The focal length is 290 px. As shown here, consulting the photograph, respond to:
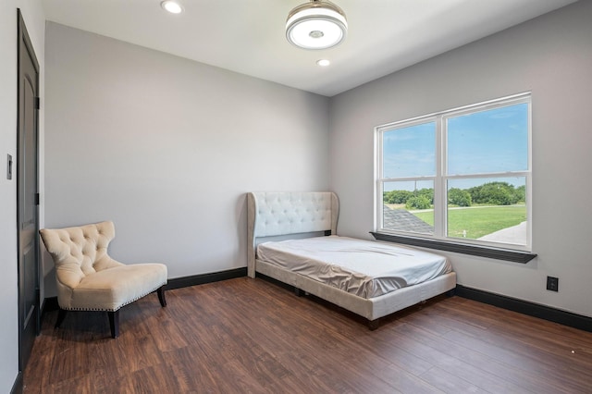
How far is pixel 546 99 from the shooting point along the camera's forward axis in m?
2.72

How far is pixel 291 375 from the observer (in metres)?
1.88

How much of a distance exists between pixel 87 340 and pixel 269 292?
1757 mm

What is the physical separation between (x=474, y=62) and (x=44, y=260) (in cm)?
482

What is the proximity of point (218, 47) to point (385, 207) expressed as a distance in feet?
9.91

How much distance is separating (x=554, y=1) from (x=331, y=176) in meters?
3.26

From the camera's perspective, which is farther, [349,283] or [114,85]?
[114,85]

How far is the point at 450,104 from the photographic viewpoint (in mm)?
3404

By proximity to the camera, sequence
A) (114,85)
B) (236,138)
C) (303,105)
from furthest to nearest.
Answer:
1. (303,105)
2. (236,138)
3. (114,85)

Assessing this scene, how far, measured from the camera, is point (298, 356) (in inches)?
82.7

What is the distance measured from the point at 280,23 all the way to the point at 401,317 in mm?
3038

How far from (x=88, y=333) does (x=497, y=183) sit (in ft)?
13.5

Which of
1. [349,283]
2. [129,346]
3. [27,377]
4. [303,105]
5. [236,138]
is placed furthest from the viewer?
[303,105]

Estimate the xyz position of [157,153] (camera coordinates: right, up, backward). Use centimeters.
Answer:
(-162, 51, -344)

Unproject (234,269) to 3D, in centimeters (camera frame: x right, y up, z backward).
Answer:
(-84, -99, -402)

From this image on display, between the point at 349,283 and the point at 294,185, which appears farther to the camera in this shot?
the point at 294,185

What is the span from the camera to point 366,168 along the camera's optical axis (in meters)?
4.41

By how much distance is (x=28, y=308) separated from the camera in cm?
215

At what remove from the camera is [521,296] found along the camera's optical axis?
9.36ft

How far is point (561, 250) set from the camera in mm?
2617

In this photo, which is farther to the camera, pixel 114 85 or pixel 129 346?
pixel 114 85

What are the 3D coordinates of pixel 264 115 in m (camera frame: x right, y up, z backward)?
(-0.47, 1.19, -4.30)

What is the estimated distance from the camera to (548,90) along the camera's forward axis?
270cm
